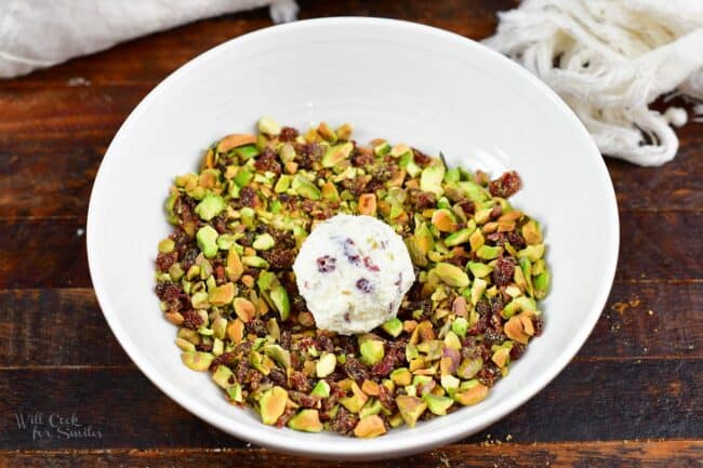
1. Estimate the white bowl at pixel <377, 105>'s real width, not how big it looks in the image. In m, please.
0.197 m
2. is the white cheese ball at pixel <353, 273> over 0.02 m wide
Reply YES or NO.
YES
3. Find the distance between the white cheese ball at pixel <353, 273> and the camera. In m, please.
0.493 m
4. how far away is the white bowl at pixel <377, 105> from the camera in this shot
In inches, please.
22.3 in
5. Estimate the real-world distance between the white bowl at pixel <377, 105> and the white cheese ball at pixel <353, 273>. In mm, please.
99 mm
